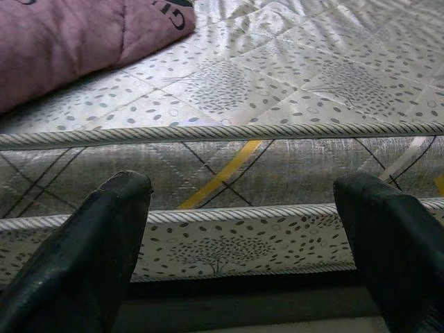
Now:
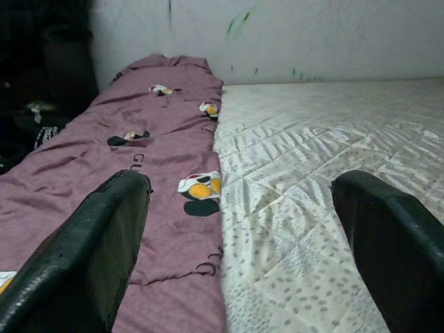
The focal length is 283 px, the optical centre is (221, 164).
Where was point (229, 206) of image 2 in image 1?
[204, 12]
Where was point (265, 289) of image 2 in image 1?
[240, 62]
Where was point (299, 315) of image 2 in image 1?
[272, 76]
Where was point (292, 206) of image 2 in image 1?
[270, 14]
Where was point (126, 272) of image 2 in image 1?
on the gripper
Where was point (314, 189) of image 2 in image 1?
[294, 4]
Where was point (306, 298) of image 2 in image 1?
[280, 67]
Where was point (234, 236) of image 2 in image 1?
[209, 31]
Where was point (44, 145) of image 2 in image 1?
out of view
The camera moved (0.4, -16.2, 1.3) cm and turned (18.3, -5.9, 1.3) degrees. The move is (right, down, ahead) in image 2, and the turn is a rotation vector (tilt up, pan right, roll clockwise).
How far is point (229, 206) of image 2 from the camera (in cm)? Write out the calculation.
In image 1: (204, 12)
Lens distortion: small
Corrected for the turn = (204, 12) rotated by (-18.3, 5.9, -1.3) degrees = (232, 115)
Parallax in y = 115 − 206 = -91 px
Pixels from centre = 115 − 164 = -49 px
Depth = (focal length × move down − pixels from centre × move ahead) / parallax = (283 × (-16.2) − (-49) × 1.3) / (-91) = (-4584.6 − (-63.7)) / (-91) = -4520.9 / (-91) = 49.7 cm
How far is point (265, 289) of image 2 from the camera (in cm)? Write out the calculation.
In image 1: (240, 62)
Lens distortion: small
Corrected for the turn = (240, 62) rotated by (-18.3, 5.9, -1.3) degrees = (267, 155)
Parallax in y = 155 − 289 = -134 px
Pixels from centre = 155 − 164 = -9 px
Depth = (focal length × move down − pixels from centre × move ahead) / parallax = (283 × (-16.2) − (-9) × 1.3) / (-134) = (-4584.6 − (-11.7)) / (-134) = -4572.9 / (-134) = 34.1 cm
